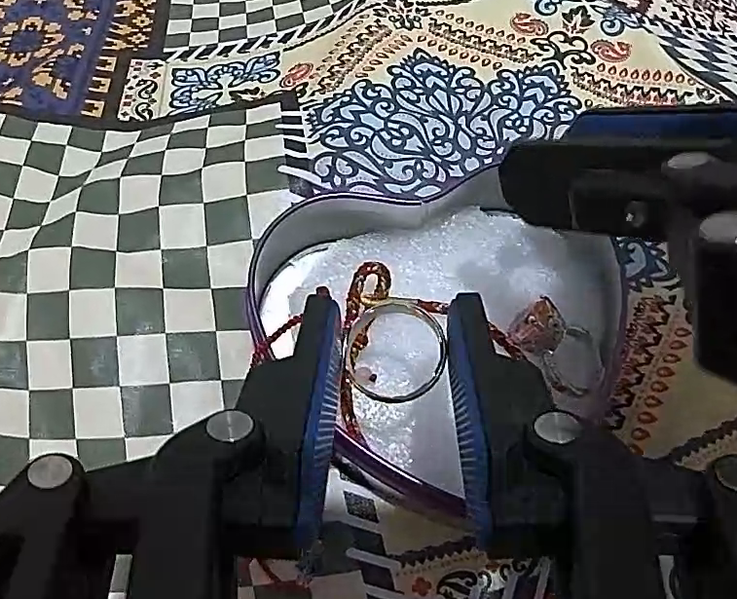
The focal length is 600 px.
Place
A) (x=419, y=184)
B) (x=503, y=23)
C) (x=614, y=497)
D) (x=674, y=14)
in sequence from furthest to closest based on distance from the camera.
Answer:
(x=674, y=14), (x=503, y=23), (x=419, y=184), (x=614, y=497)

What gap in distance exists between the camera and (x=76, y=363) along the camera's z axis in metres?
0.159

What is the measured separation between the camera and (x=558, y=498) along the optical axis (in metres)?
0.074

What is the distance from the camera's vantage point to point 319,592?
14.6cm

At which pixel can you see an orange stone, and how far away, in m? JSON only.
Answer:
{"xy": [543, 327], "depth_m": 0.152}

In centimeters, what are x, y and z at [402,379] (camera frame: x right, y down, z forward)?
(0.8, 2.0, 15.1)

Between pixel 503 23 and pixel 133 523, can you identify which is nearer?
pixel 133 523

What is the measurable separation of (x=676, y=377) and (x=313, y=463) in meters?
0.120

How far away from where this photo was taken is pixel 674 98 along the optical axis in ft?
0.658

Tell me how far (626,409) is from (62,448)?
6.21 inches

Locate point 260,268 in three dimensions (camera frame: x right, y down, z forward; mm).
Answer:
(-27, -7, 150)

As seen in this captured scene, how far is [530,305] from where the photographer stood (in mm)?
155

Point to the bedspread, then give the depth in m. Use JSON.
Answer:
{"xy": [85, 217], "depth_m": 0.178}

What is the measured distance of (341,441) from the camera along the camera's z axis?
0.140 meters

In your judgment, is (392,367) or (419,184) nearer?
(392,367)

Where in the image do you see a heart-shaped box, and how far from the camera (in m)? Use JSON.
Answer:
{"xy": [298, 233], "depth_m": 0.157}

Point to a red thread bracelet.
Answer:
[367, 290]

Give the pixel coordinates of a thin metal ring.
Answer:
(396, 352)

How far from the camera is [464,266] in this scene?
163 mm

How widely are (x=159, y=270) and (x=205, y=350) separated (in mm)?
29

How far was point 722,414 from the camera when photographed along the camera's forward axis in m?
0.142

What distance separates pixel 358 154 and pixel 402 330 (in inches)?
2.76
